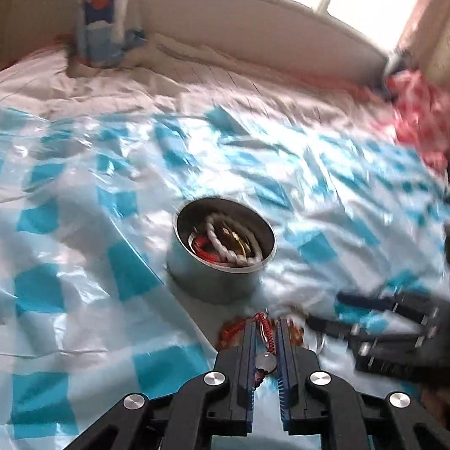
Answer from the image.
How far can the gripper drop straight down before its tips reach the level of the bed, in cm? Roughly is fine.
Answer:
8 cm
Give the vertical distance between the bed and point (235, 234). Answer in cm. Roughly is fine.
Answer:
2 cm
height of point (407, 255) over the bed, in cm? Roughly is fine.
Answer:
2 cm
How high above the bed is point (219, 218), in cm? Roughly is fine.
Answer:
2 cm
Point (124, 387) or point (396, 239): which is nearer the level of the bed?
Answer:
point (124, 387)
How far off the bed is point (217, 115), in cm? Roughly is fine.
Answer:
2 cm
